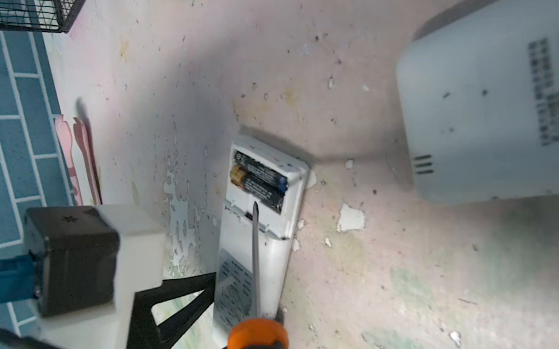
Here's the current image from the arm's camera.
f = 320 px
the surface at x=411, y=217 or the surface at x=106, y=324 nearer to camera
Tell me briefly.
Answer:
It's the surface at x=106, y=324.
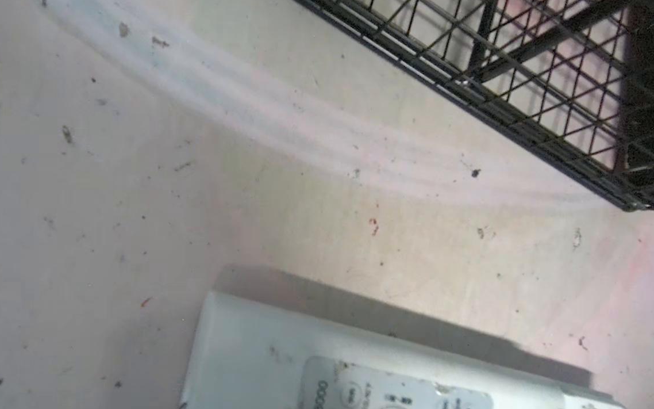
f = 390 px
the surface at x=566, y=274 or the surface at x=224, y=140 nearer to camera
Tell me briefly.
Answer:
It's the surface at x=224, y=140.
